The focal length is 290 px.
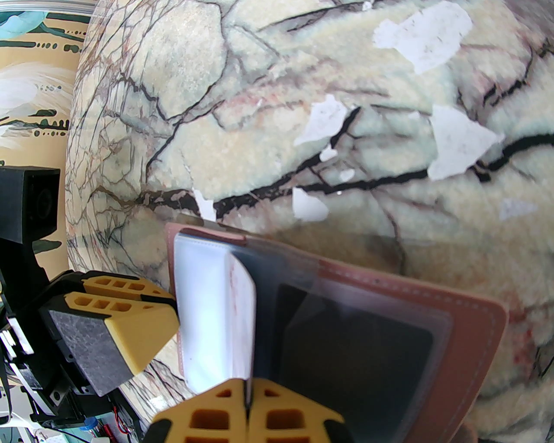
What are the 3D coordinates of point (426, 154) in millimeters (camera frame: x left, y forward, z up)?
(-49, 68, 20)

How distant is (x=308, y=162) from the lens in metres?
0.098

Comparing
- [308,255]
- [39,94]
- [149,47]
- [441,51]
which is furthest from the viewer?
[39,94]

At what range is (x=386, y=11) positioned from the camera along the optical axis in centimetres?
6.7

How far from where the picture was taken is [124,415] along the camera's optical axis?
1.020 feet

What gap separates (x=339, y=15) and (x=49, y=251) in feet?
2.216

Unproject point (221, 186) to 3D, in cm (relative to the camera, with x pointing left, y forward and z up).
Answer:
(1.3, 13.2, 1.7)

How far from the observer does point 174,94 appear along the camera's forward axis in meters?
0.159

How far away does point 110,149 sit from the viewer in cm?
24.7

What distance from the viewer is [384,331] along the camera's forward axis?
0.240 ft

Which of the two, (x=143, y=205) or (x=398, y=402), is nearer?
(x=398, y=402)

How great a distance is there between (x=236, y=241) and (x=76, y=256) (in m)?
0.403

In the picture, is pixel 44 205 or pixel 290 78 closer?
pixel 290 78

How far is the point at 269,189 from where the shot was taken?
0.365 ft

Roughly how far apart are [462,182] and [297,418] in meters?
0.079

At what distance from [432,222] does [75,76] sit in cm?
70.9

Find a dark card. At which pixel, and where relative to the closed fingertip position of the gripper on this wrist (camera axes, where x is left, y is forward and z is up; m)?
(355,346), offset (-0.030, -0.009, 0.011)

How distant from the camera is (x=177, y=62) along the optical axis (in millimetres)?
156
